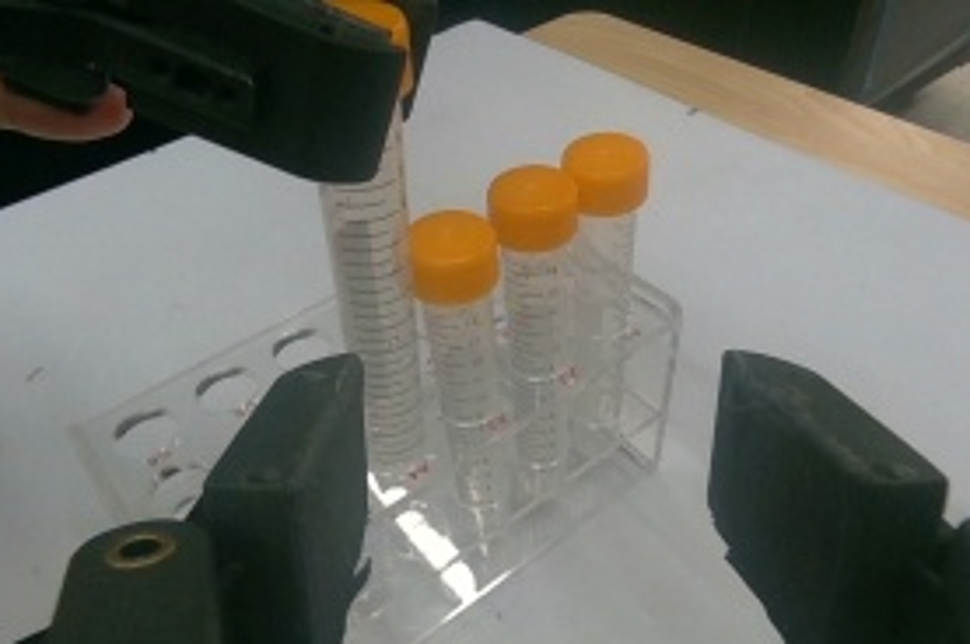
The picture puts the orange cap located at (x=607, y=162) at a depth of 178 mm.
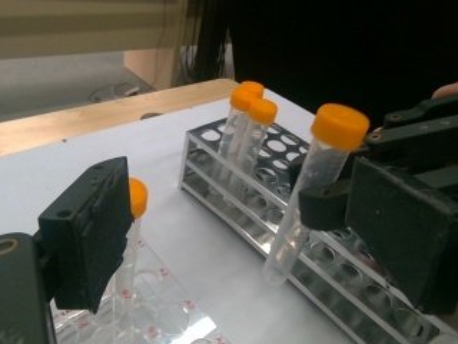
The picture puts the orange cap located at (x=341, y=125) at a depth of 119 mm.
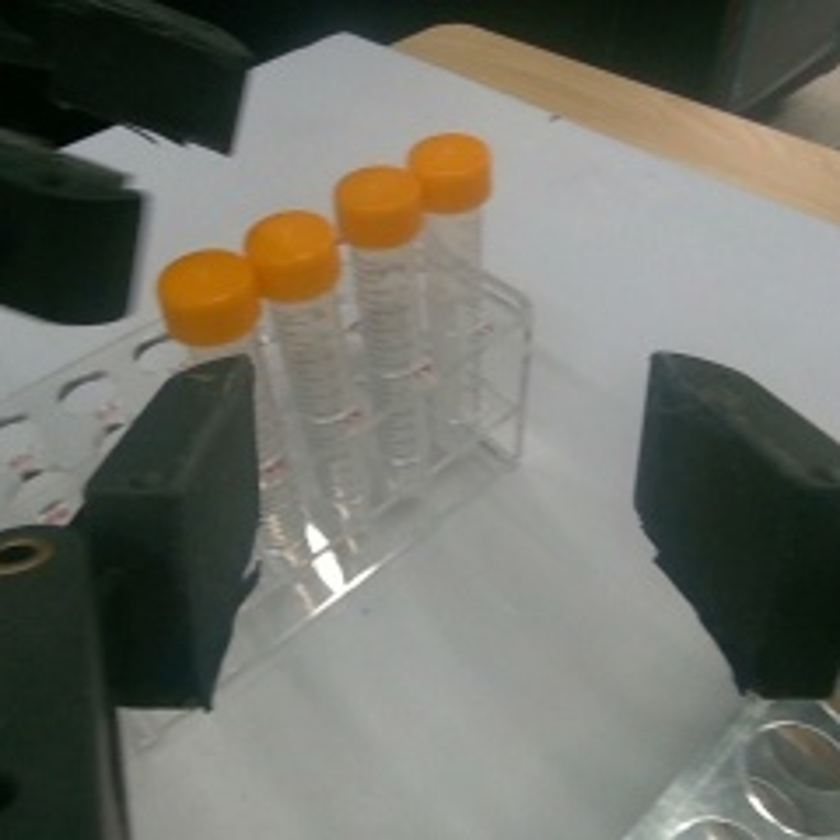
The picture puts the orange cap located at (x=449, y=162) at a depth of 185 mm.
